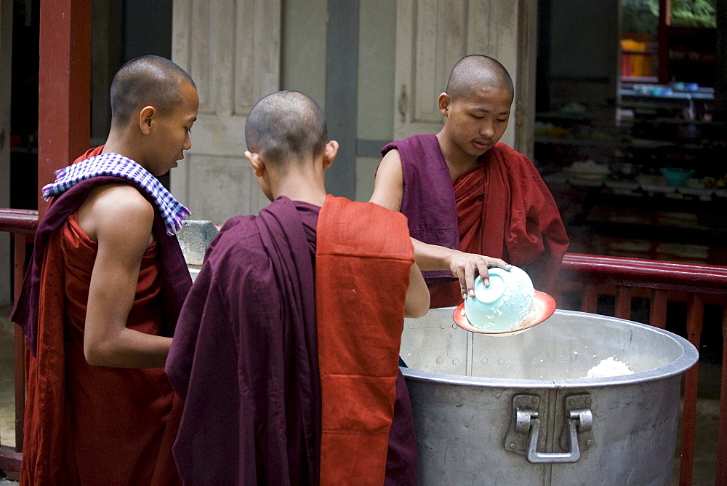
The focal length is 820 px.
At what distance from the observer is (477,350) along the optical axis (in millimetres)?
2199

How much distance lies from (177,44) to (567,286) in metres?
3.31

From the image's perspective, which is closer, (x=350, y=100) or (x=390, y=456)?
(x=390, y=456)

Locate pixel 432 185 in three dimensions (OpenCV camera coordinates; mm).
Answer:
(189, -157, 2270)

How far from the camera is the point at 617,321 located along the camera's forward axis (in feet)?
6.69

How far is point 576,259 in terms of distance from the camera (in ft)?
8.34

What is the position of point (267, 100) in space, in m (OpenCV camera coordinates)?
(-0.18, -0.27, 1.56)

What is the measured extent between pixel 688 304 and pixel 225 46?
3455 millimetres

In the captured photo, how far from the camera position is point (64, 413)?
5.73ft

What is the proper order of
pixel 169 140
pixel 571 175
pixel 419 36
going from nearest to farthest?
pixel 169 140 < pixel 419 36 < pixel 571 175

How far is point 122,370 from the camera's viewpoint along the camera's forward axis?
1723mm

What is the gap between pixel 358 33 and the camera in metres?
4.92

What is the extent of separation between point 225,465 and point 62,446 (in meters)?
0.45

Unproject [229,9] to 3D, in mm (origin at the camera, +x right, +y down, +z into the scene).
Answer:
(-809, -1405, 4969)

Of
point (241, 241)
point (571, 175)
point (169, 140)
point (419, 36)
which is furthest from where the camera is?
point (571, 175)

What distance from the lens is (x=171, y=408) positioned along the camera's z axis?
1770 mm

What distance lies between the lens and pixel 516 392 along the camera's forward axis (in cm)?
154

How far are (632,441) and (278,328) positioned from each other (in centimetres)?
76

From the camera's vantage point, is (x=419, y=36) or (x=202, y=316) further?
(x=419, y=36)

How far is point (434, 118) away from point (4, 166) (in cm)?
303

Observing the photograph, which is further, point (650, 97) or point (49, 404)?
point (650, 97)

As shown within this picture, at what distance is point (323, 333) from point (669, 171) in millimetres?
5311

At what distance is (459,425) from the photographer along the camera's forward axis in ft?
5.24
